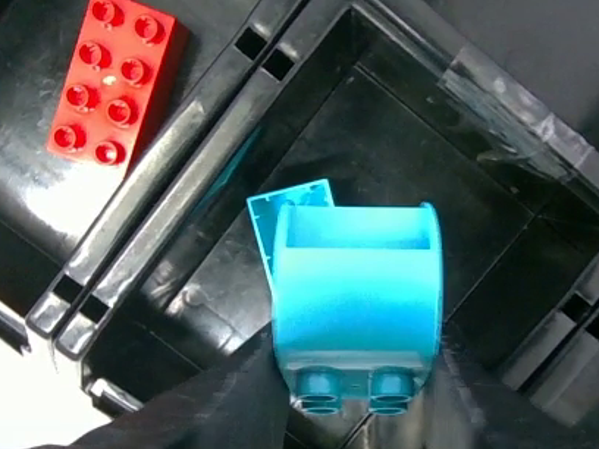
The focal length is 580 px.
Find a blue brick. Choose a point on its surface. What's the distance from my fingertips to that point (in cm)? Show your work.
Where the fingertips would meet: at (356, 335), depth ≈ 14.9 cm
Blue brick: at (358, 316), depth ≈ 12.4 cm
Ahead = object depth − fingertip depth = 12.4 − 14.9 = -2.5 cm
Right of the fingertips ≈ 0.1 cm
Down from the fingertips ≈ -0.7 cm
Total distance = √(ahead² + right² + down²) = √((-2.5)² + 0.1² + (-0.7)²) = 2.6 cm
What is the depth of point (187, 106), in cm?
16.0
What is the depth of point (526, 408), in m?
0.089
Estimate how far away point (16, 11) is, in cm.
22.6
